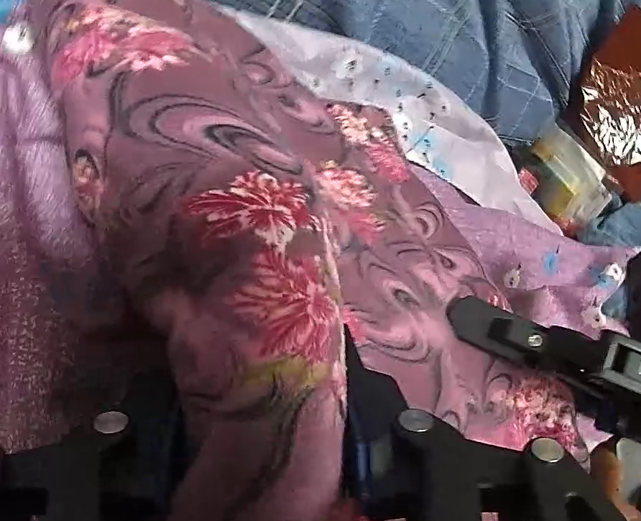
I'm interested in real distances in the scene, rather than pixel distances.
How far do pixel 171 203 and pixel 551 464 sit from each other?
0.316 ft

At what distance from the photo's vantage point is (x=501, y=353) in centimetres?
17.9

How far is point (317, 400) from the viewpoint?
0.079 m

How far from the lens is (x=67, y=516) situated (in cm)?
5.2

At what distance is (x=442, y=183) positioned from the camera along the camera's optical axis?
33.1cm

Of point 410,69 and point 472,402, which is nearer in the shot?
point 472,402

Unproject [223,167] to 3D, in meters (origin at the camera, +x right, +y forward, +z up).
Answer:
(-0.022, 0.097, 0.021)

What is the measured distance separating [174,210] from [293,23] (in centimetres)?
24.4

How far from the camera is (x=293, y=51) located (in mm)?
281

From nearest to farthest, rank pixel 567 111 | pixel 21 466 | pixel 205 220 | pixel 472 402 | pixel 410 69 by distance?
1. pixel 21 466
2. pixel 205 220
3. pixel 472 402
4. pixel 410 69
5. pixel 567 111

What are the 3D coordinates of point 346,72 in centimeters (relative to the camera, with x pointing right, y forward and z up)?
(2.3, 31.3, 14.1)

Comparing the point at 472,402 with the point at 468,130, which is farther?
the point at 468,130

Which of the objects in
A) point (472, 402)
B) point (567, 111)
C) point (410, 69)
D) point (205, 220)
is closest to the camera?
point (205, 220)

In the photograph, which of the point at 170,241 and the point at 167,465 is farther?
the point at 170,241

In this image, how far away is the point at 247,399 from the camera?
0.078 m

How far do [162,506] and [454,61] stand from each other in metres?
0.430

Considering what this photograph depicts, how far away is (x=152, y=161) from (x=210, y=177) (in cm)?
1.7

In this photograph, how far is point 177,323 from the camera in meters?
0.089

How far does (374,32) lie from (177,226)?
29.8 cm

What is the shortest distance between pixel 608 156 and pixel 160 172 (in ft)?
2.185

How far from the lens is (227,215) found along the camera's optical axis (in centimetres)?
9.0

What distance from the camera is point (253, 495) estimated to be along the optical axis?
71mm

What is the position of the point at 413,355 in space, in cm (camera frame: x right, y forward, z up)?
(3.4, 15.7, -3.5)
